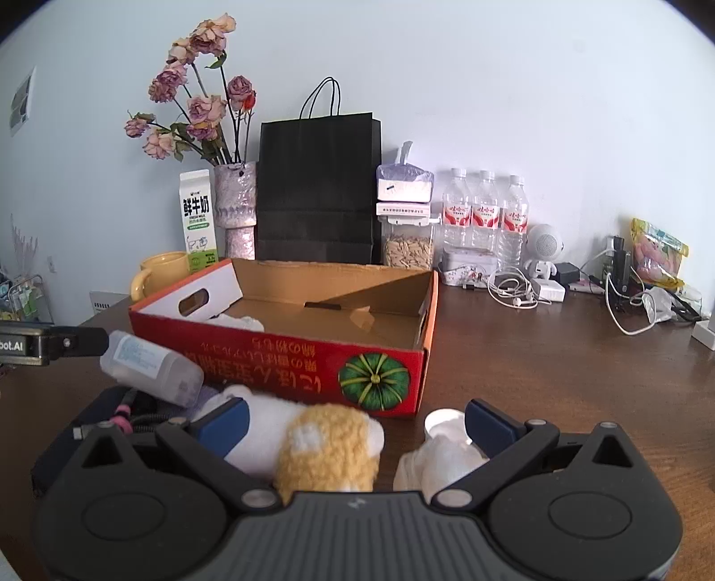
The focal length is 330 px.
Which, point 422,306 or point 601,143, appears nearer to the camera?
point 422,306

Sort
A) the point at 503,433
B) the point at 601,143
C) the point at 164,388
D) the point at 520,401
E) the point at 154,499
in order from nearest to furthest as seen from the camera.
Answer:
the point at 154,499 < the point at 503,433 < the point at 164,388 < the point at 520,401 < the point at 601,143

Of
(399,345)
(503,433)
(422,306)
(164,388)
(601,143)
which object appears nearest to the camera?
(503,433)

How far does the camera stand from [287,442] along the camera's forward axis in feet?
0.560

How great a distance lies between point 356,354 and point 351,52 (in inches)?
27.26

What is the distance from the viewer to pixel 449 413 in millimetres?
260

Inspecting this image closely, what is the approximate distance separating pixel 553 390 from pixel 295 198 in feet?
1.875

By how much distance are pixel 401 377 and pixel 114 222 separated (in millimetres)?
1151

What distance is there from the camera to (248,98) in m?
0.464

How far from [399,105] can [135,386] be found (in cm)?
68.9

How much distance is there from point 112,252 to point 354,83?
98.6cm

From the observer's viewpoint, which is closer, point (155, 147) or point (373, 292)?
point (373, 292)

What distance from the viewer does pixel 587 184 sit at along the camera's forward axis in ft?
1.857

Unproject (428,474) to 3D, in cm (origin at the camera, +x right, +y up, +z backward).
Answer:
(3.7, -8.0, -15.9)

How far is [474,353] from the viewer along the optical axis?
380 mm

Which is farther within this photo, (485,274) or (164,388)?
(485,274)

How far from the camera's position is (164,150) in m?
0.540

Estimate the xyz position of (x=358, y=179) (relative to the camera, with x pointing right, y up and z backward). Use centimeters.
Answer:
(-0.2, 26.7, -58.7)

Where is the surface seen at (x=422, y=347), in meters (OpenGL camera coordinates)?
(0.047, -0.019, -0.247)

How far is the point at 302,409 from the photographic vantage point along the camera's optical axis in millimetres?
190

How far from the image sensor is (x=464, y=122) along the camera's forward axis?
22.92 inches

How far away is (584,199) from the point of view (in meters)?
0.582

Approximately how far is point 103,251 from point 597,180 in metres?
1.545
